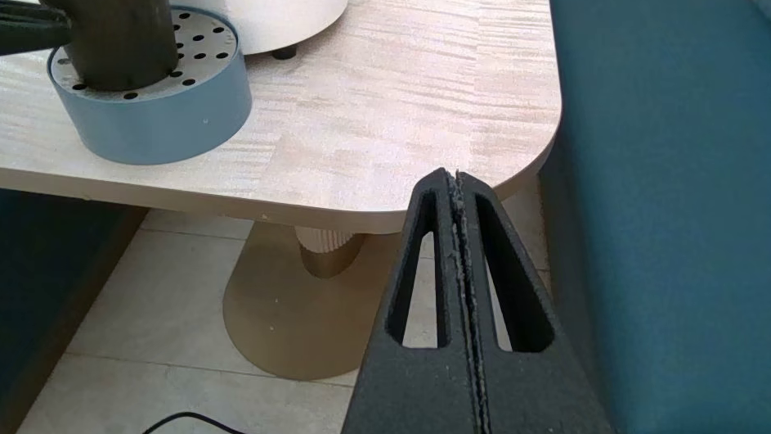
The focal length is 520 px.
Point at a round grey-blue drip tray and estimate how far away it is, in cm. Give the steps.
Position in the image: (156, 113)
Edge pixels: (73, 123), (243, 58)
Apparent span = √((243 − 73)² + (123 − 58)²) = 182 px
Actual span ≈ 11.1 cm
Distance = focal length × actual span ÷ apparent span = 520 × 11.1 ÷ 182 = 31.7 cm
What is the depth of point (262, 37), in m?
0.406
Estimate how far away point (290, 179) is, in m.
0.329
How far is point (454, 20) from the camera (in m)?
0.461
